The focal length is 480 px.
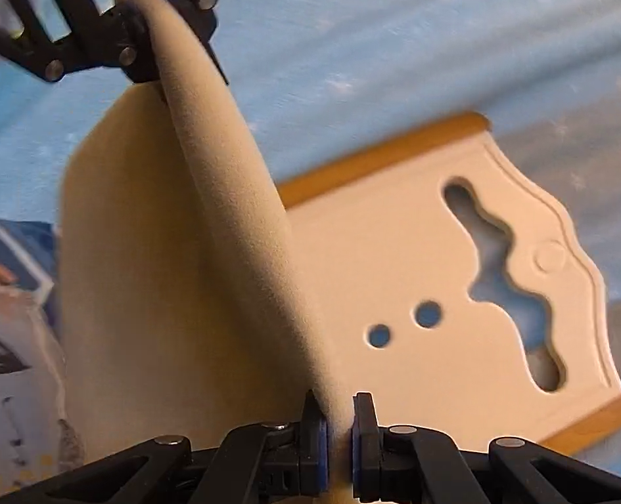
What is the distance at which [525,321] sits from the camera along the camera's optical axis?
40.3cm

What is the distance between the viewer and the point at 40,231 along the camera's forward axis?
1.704 feet

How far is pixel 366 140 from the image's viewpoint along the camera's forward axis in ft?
1.617

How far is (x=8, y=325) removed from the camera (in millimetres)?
336

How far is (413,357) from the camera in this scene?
0.410 meters

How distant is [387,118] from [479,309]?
0.214 meters

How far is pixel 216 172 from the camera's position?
0.127m

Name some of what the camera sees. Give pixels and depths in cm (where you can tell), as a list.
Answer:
- cream cloth (130, 278)
- folding board (452, 396): 38.5 cm

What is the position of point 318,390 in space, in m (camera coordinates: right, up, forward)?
(0.002, -0.033, 0.116)

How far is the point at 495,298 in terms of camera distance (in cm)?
42.0

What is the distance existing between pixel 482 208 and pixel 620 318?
0.563 feet

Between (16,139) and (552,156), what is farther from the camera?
(16,139)

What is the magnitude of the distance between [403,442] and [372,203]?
0.402 meters

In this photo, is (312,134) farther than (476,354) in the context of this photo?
Yes

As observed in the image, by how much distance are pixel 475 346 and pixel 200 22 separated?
334mm

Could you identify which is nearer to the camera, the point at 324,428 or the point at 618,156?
the point at 324,428

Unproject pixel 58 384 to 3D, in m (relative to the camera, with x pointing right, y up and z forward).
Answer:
(-0.199, -0.099, 0.341)

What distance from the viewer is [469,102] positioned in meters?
0.491
